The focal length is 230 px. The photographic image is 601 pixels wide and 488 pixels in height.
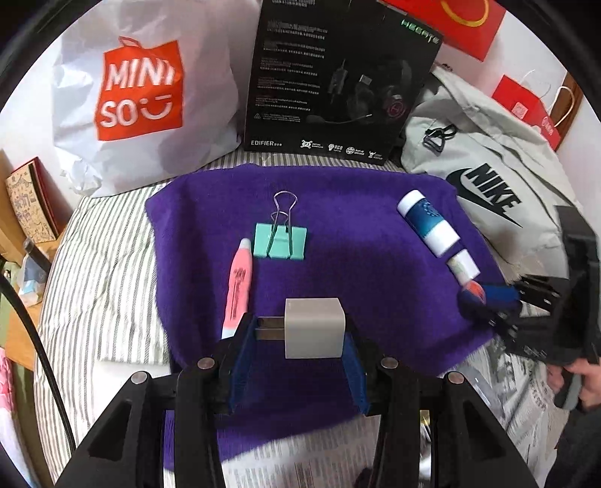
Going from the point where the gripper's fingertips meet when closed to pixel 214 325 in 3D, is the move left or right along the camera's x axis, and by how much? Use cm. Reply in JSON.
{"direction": "left", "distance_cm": 5.9}

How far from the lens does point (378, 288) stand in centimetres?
19.5

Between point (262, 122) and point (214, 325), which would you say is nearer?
point (214, 325)

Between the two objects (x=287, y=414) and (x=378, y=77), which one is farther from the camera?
(x=378, y=77)

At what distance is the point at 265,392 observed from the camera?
0.14 meters

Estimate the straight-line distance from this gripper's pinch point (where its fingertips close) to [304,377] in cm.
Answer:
4.9

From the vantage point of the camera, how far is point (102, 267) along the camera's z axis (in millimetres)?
161

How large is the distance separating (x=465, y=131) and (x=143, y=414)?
16.72 inches

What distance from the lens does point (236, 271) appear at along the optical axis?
0.547 ft

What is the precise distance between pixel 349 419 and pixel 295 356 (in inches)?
3.28

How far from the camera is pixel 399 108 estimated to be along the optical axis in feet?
0.76

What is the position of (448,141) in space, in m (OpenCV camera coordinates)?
(0.218, -0.172, 0.247)

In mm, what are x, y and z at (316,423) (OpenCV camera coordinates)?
(13, 111, 129)

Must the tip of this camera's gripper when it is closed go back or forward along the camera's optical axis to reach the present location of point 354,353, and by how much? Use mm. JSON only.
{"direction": "back", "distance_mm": 45}

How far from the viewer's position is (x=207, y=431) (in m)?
0.05

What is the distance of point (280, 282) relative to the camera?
0.18m

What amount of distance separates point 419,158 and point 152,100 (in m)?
0.34

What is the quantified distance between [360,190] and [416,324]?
152 mm

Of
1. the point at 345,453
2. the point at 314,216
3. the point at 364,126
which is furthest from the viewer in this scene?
the point at 364,126

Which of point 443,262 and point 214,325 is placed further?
point 443,262

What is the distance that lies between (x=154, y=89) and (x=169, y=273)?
142 millimetres

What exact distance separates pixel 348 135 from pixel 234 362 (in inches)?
11.57

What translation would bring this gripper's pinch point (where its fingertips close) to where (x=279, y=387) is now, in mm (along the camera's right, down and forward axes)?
(-12, 51, 9)

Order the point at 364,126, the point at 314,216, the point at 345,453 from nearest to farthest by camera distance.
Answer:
the point at 345,453
the point at 314,216
the point at 364,126

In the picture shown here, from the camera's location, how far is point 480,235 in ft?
0.73

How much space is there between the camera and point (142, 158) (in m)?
0.17

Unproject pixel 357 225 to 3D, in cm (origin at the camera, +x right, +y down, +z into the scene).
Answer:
(6.1, -3.6, 22.9)
